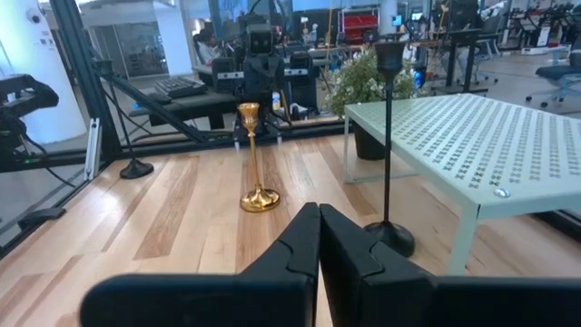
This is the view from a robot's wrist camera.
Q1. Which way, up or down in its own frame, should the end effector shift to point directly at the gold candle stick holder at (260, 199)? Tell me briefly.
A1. You'd move down.

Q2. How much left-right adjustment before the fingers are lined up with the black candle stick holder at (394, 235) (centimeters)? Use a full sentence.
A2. In the left-right direction, the black candle stick holder at (394, 235) is displaced from the claw by 11.4 centimeters right.

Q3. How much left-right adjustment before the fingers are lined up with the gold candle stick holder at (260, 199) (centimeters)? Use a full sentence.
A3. In the left-right direction, the gold candle stick holder at (260, 199) is displaced from the claw by 5.8 centimeters left.

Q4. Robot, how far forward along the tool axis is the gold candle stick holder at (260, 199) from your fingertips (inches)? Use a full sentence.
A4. Only counting the approach direction, the gold candle stick holder at (260, 199) is forward of the fingertip plane by 12.9 inches.

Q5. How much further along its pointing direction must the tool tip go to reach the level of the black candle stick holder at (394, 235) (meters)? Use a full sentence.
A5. Looking down the gripper's axis, the fingertips are behind the black candle stick holder at (394, 235) by 0.206 meters.

